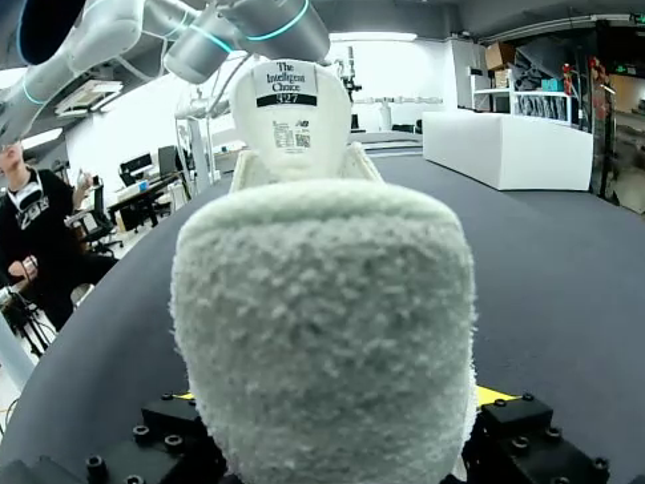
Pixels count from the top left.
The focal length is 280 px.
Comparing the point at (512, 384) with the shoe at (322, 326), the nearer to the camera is the shoe at (322, 326).
